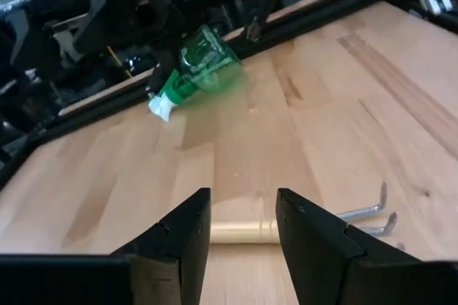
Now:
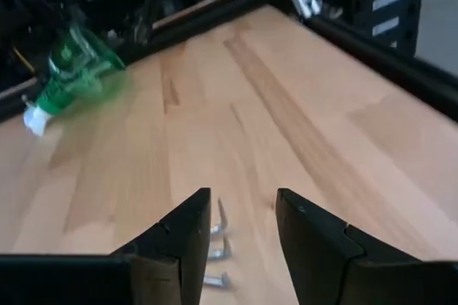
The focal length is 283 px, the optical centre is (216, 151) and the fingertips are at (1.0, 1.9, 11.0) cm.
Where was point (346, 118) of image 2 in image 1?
out of view
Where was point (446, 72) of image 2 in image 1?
out of view
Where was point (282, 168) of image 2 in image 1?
[431, 160]
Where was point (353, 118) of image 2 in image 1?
out of view
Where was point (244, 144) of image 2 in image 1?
[382, 137]
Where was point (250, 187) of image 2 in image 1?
[397, 176]
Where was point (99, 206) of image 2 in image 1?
[243, 183]
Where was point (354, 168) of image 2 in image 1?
out of view
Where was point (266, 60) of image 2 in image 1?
[391, 57]
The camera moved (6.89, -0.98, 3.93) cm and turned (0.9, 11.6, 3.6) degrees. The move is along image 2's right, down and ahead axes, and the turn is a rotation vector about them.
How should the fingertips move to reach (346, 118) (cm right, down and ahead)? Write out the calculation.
In image 1: out of view, so can't triangulate
Depth ≈ 20.9 cm
Right of the camera = (x - centre x) × depth / focal length = (346 - 216) × 20.9 / 283 = 9.6 cm
Down from the camera = (y - centre y) × depth / focal length = (118 - 151) × 20.9 / 283 = -2.4 cm
From the fingertips = (right, down, depth) - fingertips = (9.6, -2.4, 20.9) - (1.0, 1.9, 11.0) = (8.6, -4.3, 9.9) cm
Would closing now pinch that exact spot? no
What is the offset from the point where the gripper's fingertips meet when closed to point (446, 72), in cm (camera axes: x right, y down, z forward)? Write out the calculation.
In image 1: out of view, so can't triangulate
Depth ≈ 20.2 cm
Right of the camera ≈ 16.6 cm
Down from the camera ≈ -5.7 cm
From the fingertips = (right, down, depth) - fingertips = (16.6, -5.7, 20.2) - (1.0, 1.9, 11.0) = (15.6, -7.6, 9.2) cm
Would closing now pinch that exact spot? no
